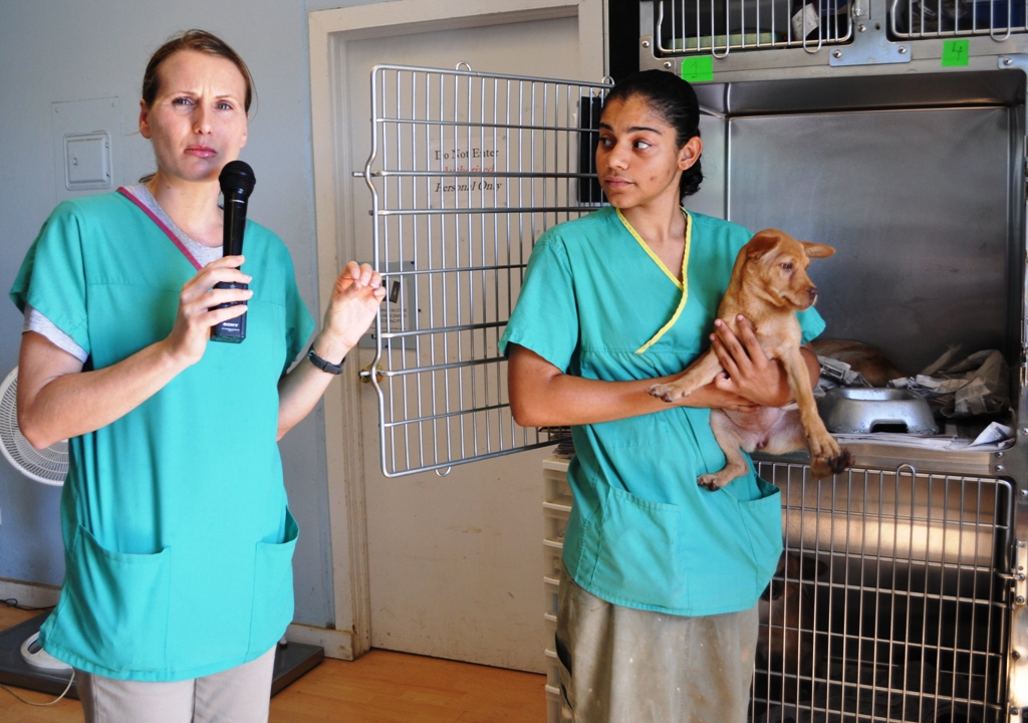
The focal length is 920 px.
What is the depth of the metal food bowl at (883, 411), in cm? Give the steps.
Edge pixels: (818, 409), (932, 411)
Actual size ~ 20.1 cm
Size in pixels = sqrt((932 - 818)**2 + (411 - 409)**2) = 114 px
Distance from the camera = focal length * actual size / size in pixels = 920 * 20.1 / 114 = 162.2 cm
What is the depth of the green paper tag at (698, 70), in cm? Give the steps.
Edge pixels: (680, 69), (713, 69)
Actual size ~ 5.9 cm
Size in pixels = 713 - 680 = 33 px
Distance from the camera = focal length * actual size / size in pixels = 920 * 5.9 / 33 = 164.5 cm
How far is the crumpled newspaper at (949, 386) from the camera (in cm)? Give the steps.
Edge pixels: (888, 383), (1009, 381)
Actual size ~ 23.7 cm
Size in pixels = sqrt((1009 - 888)**2 + (383 - 381)**2) = 121 px
Distance from the camera = focal length * actual size / size in pixels = 920 * 23.7 / 121 = 180.2 cm
